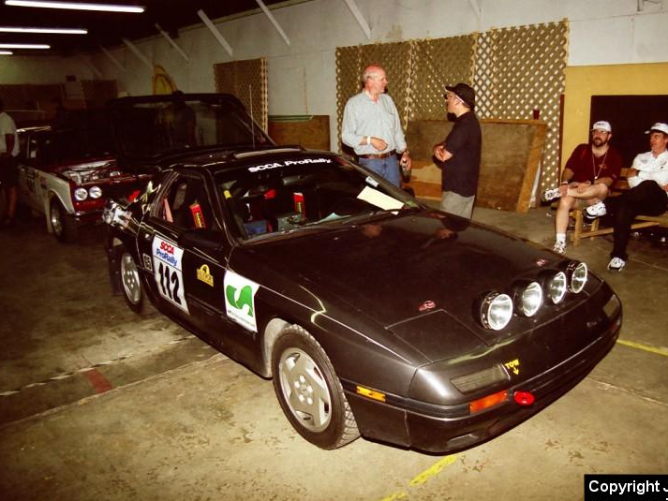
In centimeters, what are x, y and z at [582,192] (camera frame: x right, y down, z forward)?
(278, -65, 549)

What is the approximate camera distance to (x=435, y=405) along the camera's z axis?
6.60ft

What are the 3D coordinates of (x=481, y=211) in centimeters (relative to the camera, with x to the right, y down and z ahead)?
(233, -62, 784)

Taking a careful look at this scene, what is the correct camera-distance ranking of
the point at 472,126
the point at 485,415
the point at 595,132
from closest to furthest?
1. the point at 485,415
2. the point at 472,126
3. the point at 595,132

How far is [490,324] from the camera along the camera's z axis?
2.23 meters

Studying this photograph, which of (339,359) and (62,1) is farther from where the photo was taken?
(62,1)

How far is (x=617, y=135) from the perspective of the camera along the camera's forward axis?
6.68m

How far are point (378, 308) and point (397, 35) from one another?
862cm

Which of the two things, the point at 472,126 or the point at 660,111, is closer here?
the point at 472,126

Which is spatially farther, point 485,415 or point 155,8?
point 155,8

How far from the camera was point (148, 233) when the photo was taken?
12.6 feet

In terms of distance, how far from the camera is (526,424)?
270cm

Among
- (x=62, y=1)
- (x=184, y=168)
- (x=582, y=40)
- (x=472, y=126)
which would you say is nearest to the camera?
(x=184, y=168)

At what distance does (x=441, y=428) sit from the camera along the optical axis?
2.03 meters

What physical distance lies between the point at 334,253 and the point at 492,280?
869mm

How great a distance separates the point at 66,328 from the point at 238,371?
1929mm

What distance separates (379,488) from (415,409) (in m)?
0.56

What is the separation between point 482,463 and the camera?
2.46m

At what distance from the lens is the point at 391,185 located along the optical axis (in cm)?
378

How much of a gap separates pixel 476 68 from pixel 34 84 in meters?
20.0

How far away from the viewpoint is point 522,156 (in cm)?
759

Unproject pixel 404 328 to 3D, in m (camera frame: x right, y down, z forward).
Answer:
(0.31, 0.34, 2.18)

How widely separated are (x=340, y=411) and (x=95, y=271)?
4.65 m
